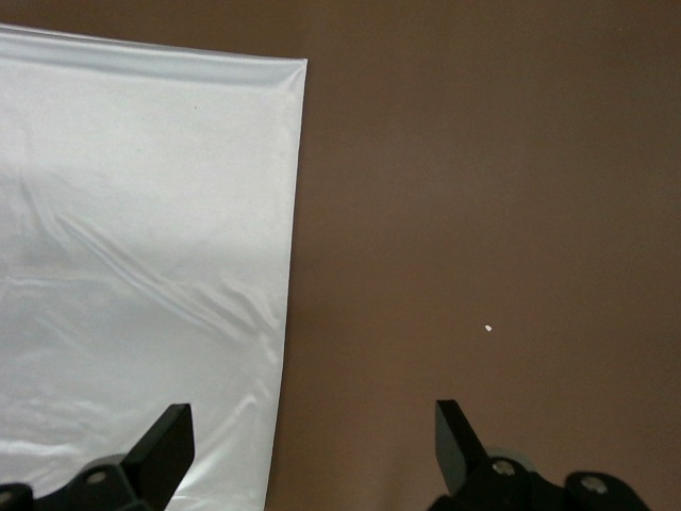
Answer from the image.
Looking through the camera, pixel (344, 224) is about 569 millimeters away.
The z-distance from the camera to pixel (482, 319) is 579 millimeters.
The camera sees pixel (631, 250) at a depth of 580 millimeters.
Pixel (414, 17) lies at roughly 555 millimeters from the camera.
